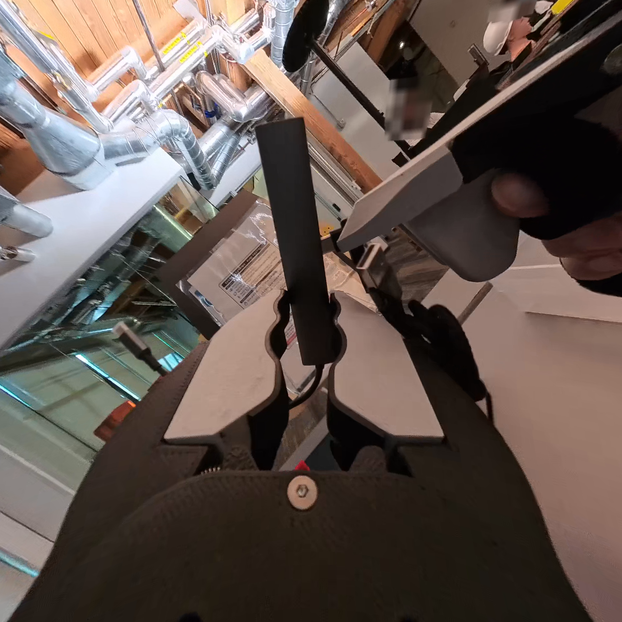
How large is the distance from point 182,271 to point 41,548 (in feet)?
10.971

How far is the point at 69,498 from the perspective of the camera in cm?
229.9

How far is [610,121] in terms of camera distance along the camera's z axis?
8.3 centimetres

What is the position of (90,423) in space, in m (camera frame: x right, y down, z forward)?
(-3.135, 1.603, 3.705)

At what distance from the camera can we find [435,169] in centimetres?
8.9

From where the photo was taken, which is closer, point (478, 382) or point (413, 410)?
point (413, 410)

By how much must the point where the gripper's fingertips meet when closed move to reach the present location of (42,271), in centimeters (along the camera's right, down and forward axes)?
(-238.1, -34.0, 216.9)

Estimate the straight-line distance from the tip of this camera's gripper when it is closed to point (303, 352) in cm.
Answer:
3.3

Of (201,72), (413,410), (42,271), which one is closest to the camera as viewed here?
(413,410)

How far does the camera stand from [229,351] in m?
0.089

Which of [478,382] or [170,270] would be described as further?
[170,270]

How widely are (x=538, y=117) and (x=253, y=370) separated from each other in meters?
0.113

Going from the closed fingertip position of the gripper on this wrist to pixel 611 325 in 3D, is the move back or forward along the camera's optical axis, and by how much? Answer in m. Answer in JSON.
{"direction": "forward", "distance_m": 0.144}

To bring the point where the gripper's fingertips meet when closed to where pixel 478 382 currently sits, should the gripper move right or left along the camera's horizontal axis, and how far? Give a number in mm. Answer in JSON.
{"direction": "right", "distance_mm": 59}

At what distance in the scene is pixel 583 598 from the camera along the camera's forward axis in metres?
0.180

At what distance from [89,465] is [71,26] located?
12.565ft

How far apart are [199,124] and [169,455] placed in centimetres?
472.1

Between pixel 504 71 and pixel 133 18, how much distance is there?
321.4cm

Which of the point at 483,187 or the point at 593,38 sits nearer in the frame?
the point at 593,38

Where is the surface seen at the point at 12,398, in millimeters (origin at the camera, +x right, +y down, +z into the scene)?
(-3610, 1062, 3152)

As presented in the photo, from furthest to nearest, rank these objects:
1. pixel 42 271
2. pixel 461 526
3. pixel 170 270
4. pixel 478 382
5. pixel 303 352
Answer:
pixel 42 271 → pixel 170 270 → pixel 303 352 → pixel 478 382 → pixel 461 526

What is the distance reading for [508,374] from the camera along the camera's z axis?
0.340 metres

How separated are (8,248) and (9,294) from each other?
0.449 m

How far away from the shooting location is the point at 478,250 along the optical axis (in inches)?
4.17

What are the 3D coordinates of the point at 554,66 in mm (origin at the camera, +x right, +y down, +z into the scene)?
(65, -66, 70)

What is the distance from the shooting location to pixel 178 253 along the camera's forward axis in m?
0.588

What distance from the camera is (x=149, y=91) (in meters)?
2.152
